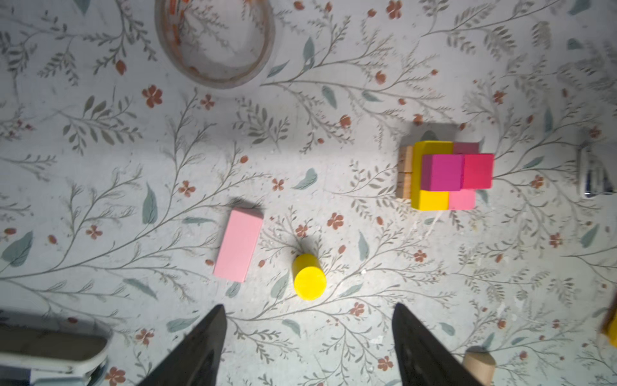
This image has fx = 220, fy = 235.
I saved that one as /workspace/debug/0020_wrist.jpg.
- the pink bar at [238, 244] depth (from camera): 19.8 cm
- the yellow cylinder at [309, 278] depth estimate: 19.5 cm
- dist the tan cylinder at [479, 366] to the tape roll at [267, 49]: 38.3 cm
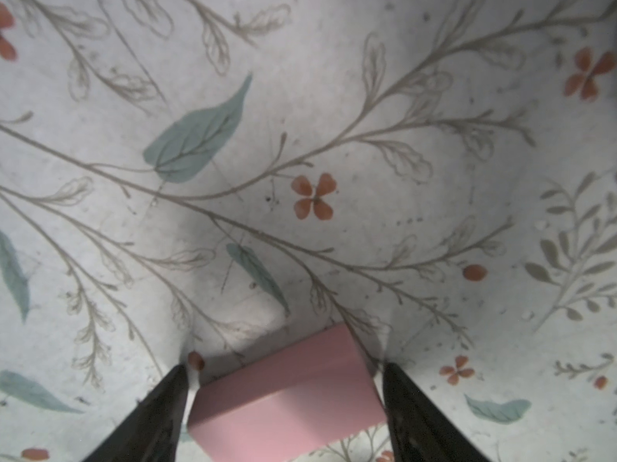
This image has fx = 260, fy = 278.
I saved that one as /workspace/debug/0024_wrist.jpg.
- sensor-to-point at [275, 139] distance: 7.1 cm
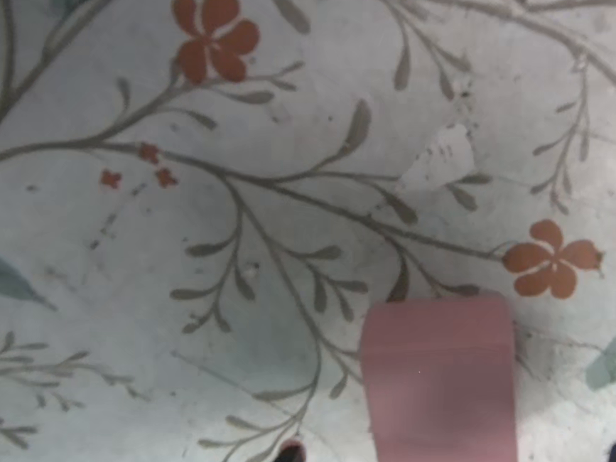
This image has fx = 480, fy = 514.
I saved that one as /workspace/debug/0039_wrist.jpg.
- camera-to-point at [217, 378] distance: 12.3 cm
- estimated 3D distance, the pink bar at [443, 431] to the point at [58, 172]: 8.8 cm
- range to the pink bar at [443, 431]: 9.5 cm
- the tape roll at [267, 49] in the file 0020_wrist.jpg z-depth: 17.5 cm
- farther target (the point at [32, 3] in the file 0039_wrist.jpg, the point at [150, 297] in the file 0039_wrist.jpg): The point at [150, 297] in the file 0039_wrist.jpg
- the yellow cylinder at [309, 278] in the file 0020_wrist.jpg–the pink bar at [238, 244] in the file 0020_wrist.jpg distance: 7.0 cm
